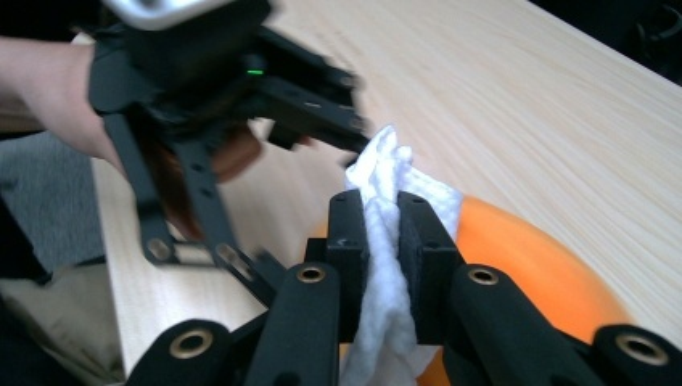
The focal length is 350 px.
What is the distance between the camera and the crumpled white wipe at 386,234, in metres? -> The depth is 0.091 m.
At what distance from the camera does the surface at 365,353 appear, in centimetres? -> About 7.2 cm.
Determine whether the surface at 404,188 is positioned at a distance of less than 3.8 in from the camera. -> no
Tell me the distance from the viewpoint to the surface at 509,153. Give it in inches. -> Somewhere near 12.5 in.
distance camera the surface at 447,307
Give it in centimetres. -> I'd say 7.1 cm.
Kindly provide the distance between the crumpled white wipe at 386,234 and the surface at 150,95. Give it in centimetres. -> My estimate is 10.0 cm.
